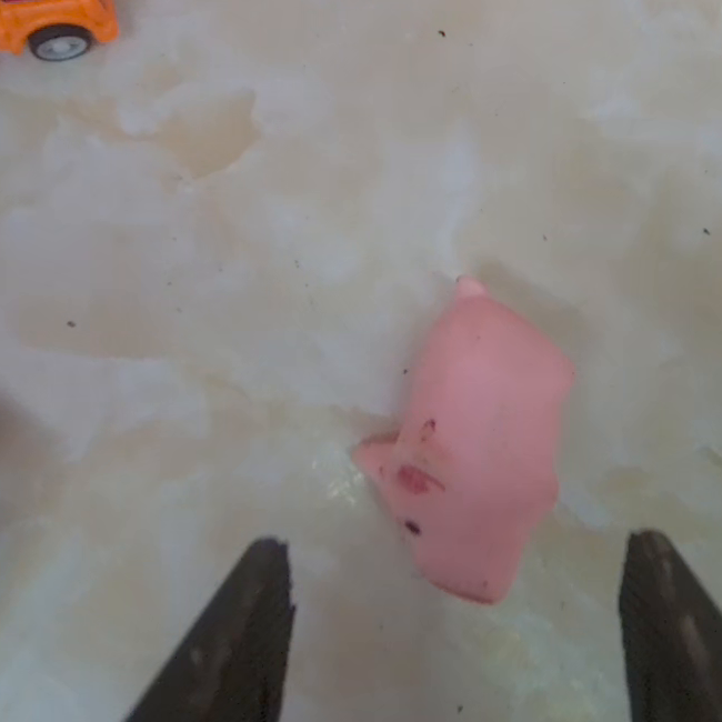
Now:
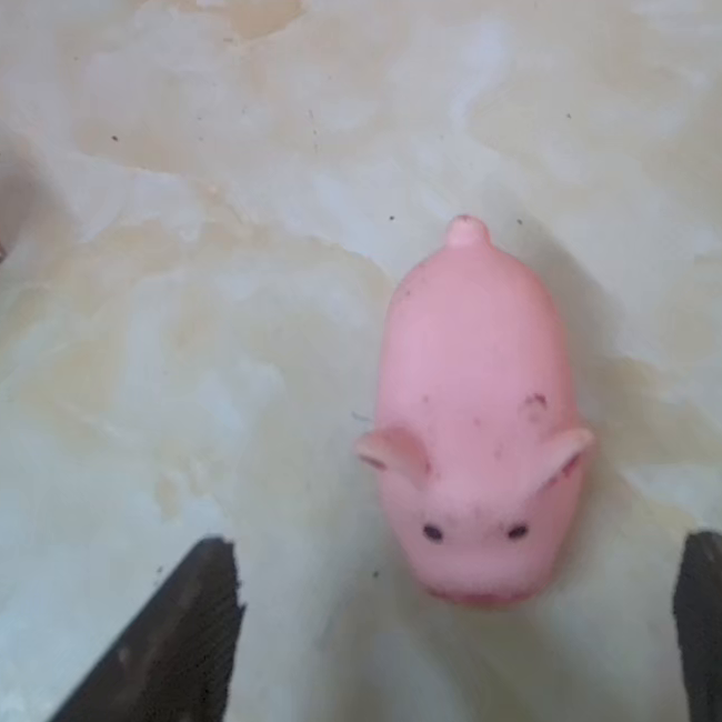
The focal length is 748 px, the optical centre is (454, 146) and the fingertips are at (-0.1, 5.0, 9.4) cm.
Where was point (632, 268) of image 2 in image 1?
[618, 380]
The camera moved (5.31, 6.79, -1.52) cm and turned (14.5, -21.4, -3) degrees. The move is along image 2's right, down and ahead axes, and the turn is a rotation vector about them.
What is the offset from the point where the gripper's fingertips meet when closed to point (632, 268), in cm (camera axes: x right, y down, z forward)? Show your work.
Same point in image 1: (618, 380)
Lens distortion: small
With the camera's turn undone = (618, 380) rotated by (-14.5, 21.4, 3) degrees = (983, 705)
Parallax in y = 705 - 268 = 437 px
Pixels from centre = 705 - 146 = 559 px
Depth = (focal length × move down - pixels from centre × move ahead) / parallax = (748 × 6.79 - 559 × (-1.52)) / 437 = (5078.92 - (-849.68)) / 437 = 5928.6 / 437 = 13.6 cm
Right of the camera = (x - centre x) × depth / focal length = (632 - 454) × 13.6 / 748 = 3.2 cm
Down from the camera = (y - centre y) × depth / focal length = (268 - 146) × 13.6 / 748 = 2.2 cm
From the fingertips = (right, down, depth) - fingertips = (3.2, 2.2, 13.6) - (-0.1, 5.0, 9.4) = (3.3, -2.8, 4.2) cm
If I closed now, would that point be between the fingertips? no
